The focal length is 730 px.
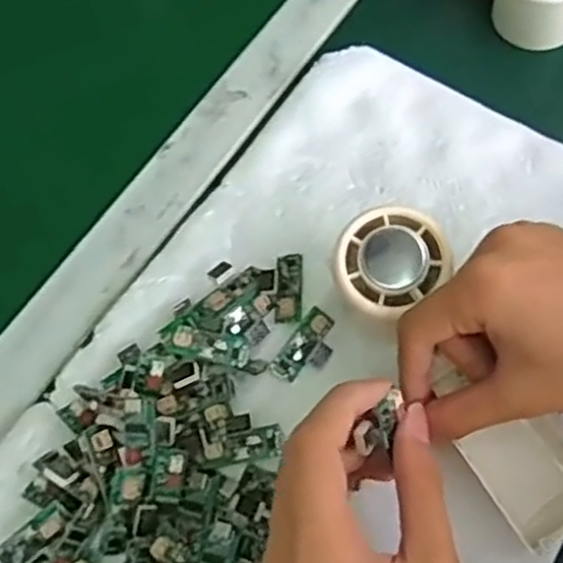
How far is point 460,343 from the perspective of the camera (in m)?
0.320

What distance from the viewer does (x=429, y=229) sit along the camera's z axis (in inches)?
13.38

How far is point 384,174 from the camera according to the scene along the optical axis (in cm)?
41.7

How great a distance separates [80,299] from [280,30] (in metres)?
0.211

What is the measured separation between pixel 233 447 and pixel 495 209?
18.6 centimetres

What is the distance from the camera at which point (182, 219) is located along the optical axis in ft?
1.423

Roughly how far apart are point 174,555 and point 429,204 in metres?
0.214

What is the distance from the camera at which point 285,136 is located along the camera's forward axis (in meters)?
0.436

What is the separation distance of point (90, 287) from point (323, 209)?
0.138 metres

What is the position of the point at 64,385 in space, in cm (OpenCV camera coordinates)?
(-10.7, 5.0, 39.4)

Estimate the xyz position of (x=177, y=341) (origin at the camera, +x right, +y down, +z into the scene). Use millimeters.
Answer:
(-50, 28, 376)

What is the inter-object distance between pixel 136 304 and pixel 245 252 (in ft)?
0.209

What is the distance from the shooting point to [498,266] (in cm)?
28.7

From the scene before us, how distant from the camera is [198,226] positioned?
1.391 ft

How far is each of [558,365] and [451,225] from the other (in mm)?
138

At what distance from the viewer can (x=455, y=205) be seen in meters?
0.399

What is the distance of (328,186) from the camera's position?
42.3 centimetres

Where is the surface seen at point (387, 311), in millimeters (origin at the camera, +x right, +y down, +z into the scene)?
(49, 12, 331)
